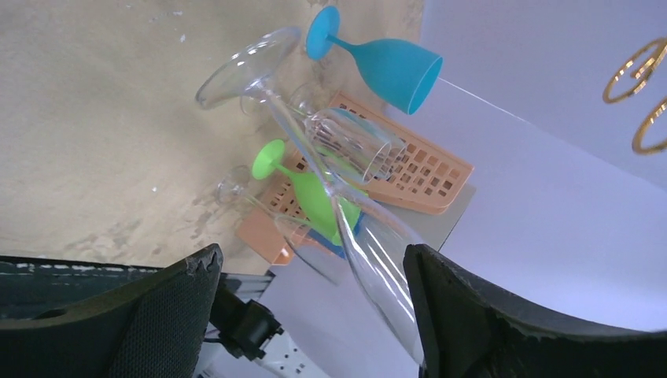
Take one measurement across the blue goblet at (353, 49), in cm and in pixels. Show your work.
Real size ≈ 18.2 cm
Edge pixels: (309, 27), (431, 88)
Size in the image = sqrt((431 - 309)^2 + (88 - 27)^2) = 136 px
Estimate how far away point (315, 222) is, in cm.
48.6
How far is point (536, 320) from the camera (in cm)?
7.1
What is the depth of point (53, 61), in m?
0.224
